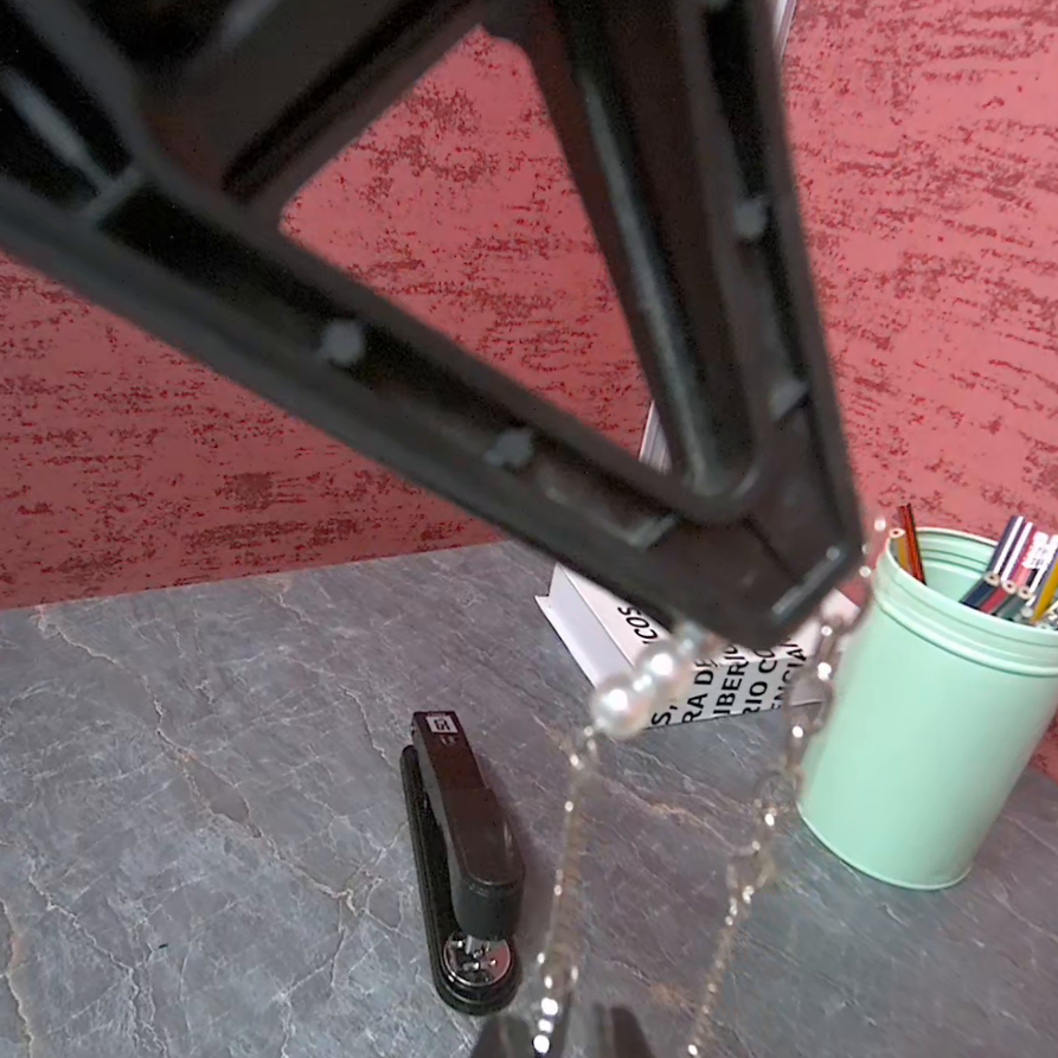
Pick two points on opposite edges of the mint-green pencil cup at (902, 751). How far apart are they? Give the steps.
Real span ≈ 15.0 cm
Endpoints: (842, 859), (981, 614)
Apparent span = √((981 - 842)² + (859 - 614)²) = 282 px
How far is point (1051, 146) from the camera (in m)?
0.515
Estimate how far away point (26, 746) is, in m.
0.414
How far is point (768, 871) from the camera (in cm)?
42.8
